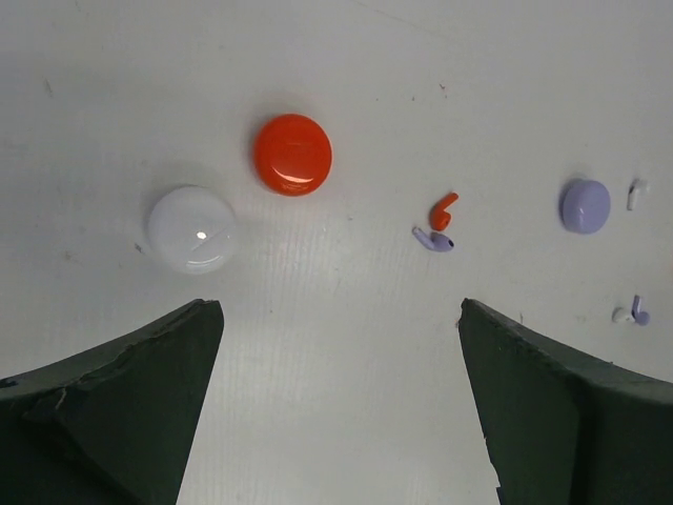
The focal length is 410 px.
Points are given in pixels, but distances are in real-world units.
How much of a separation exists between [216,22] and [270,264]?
0.145m

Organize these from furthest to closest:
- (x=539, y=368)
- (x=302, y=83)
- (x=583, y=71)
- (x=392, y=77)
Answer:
(x=583, y=71) → (x=392, y=77) → (x=302, y=83) → (x=539, y=368)

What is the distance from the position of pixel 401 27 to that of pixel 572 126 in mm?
191

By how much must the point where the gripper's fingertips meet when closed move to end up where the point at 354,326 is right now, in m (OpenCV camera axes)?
(0.013, 0.033, 0.151)

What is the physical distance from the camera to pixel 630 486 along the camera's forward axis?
0.064 metres

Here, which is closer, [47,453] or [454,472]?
[47,453]

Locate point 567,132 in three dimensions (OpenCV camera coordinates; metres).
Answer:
(0.205, -0.111, 0.364)

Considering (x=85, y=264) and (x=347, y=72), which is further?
(x=347, y=72)

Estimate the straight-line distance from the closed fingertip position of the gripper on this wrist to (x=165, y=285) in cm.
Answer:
13.7

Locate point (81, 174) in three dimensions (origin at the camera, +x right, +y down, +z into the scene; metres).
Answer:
(-0.136, -0.044, 0.217)

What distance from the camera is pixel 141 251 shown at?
23.4 centimetres

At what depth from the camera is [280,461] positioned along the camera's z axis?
0.291 m

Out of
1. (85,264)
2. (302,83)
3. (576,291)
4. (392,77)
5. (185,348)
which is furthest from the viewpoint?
(576,291)

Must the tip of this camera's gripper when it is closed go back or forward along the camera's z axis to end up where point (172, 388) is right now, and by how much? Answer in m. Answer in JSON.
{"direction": "back", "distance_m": 0.040}

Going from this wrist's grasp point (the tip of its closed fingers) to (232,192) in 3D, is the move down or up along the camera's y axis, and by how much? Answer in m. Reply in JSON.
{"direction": "up", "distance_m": 0.057}

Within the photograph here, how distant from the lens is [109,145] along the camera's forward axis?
0.722ft

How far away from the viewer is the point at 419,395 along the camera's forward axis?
33.5 centimetres

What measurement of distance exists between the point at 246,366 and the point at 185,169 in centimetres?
13.0

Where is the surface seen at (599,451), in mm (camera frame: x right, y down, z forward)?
(43, 32, 67)

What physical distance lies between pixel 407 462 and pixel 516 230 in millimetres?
217

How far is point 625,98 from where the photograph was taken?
390 millimetres

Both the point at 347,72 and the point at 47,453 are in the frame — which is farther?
the point at 347,72

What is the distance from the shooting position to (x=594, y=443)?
68 mm

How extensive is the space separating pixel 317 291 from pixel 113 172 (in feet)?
0.468

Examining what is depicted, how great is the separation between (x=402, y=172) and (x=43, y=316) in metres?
0.238

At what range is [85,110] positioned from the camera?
21.3 centimetres

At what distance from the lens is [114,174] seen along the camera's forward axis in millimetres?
223
